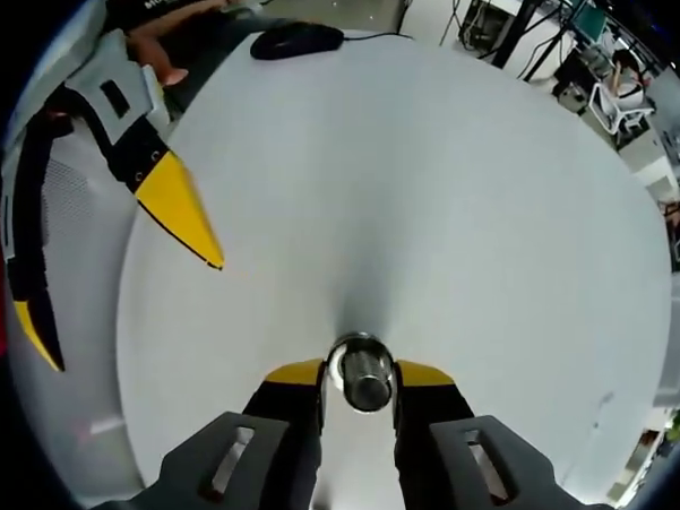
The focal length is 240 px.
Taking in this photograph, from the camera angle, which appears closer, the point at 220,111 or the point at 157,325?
the point at 157,325

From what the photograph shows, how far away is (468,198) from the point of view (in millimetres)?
164

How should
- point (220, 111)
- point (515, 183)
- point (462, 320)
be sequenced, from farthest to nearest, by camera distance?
point (220, 111) → point (515, 183) → point (462, 320)

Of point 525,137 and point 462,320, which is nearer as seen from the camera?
point 462,320

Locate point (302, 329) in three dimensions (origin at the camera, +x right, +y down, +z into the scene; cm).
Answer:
(-2.4, 4.8, 14.8)

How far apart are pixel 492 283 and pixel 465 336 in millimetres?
45

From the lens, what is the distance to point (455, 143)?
17.4 cm

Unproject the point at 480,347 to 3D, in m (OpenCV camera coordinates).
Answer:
(0.100, 0.067, 0.142)

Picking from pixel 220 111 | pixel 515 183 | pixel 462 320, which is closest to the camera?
pixel 462 320

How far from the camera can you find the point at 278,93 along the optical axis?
0.19m

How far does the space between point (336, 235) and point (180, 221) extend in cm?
10.3

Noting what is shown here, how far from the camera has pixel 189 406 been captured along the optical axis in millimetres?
136

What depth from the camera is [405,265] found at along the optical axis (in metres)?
0.15

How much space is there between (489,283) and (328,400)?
0.14m

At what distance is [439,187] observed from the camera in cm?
16.6

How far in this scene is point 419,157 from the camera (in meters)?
0.17

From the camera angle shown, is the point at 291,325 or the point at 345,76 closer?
the point at 291,325

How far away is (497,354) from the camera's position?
0.460 ft

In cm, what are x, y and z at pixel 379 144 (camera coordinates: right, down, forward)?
(3.1, -8.8, 17.4)

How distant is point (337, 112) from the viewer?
0.18m

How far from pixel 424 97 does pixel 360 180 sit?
0.12 meters

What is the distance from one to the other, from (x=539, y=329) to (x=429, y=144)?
18.3cm

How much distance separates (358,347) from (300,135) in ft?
0.54
